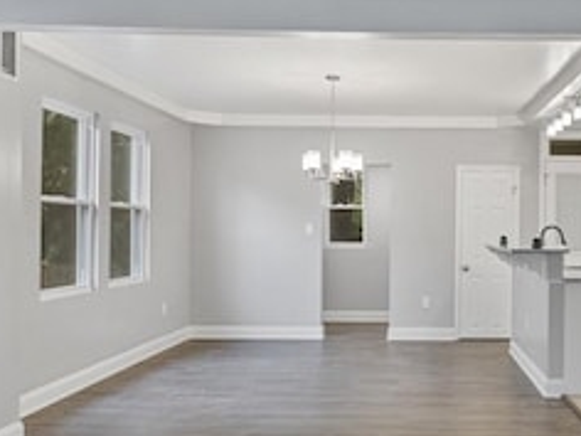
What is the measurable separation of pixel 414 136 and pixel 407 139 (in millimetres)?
94

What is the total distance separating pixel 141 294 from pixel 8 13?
13.9 feet

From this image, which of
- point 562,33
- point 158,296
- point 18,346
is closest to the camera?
point 562,33

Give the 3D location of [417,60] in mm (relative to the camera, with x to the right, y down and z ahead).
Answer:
(1004, -1229, 6188)

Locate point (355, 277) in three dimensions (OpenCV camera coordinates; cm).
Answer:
(96, 84, 1136)

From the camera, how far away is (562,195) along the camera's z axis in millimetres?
9311

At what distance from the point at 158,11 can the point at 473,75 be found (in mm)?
3267

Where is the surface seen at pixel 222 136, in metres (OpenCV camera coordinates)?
(-0.75, -0.96, 9.72)

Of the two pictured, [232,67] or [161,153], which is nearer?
[232,67]

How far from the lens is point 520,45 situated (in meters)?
5.47

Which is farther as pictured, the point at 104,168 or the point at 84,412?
the point at 104,168

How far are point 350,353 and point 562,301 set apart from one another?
9.75 feet

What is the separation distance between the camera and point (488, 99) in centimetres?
796

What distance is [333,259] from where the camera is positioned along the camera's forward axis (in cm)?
1136

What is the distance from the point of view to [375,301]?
37.1ft

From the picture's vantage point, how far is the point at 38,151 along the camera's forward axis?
5918 mm

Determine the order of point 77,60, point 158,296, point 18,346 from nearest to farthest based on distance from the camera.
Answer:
point 18,346 < point 77,60 < point 158,296

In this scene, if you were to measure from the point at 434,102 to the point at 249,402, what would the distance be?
379 centimetres

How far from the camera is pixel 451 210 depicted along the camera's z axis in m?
9.37

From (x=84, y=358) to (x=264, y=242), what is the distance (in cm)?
315

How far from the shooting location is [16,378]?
515cm

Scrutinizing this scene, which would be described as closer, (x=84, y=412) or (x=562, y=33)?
(x=562, y=33)

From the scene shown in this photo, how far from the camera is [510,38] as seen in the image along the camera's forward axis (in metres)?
4.13
